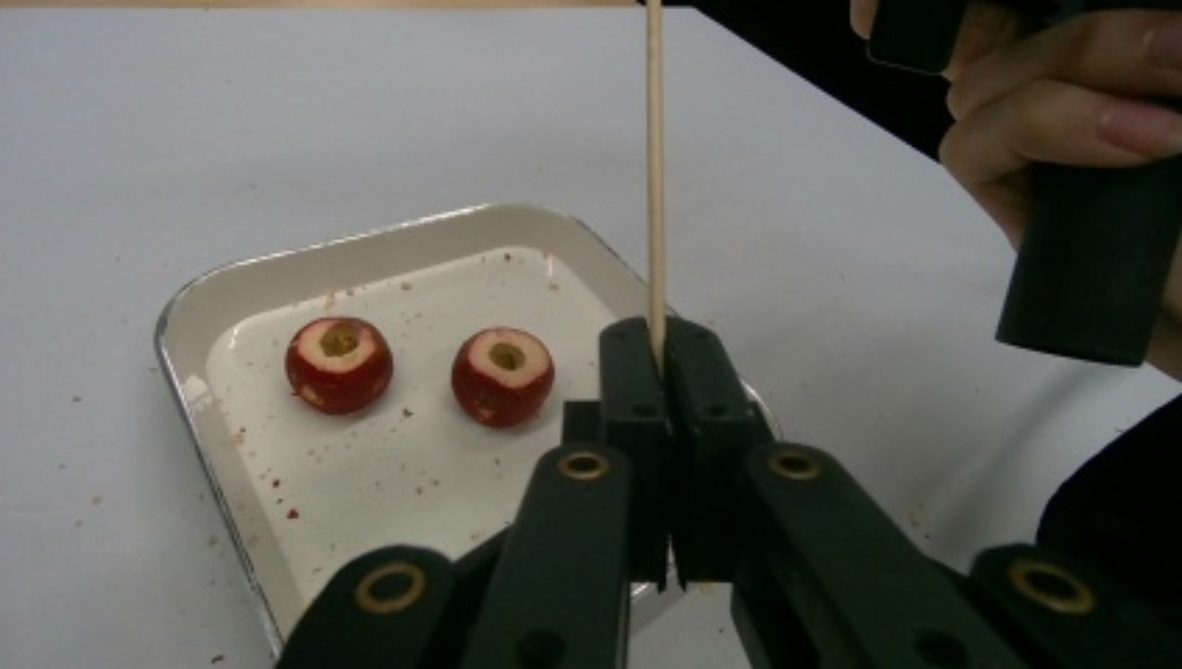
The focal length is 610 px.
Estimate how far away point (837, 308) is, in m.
0.280
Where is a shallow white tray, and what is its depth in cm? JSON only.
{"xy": [338, 486], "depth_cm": 16.2}
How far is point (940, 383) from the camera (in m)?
0.259
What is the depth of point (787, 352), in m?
0.250
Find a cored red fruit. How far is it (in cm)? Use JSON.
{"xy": [338, 363], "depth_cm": 16.9}
